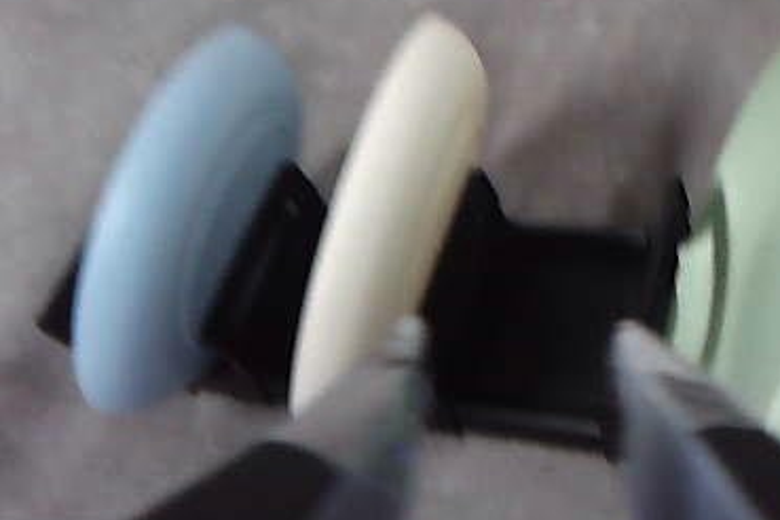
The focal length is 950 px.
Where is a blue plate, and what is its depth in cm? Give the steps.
Position in the image: (216, 130)
Edge pixels: (100, 408), (257, 36)
Apparent size = √((257 − 100)² + (408 − 36)²) = 404 px
Physical size ≈ 18.3 cm
Distance = focal length × physical size ÷ apparent size = 950 × 18.3 ÷ 404 = 43.0 cm
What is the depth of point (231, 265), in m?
0.48
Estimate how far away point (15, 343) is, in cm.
61.9
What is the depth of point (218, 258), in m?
0.47
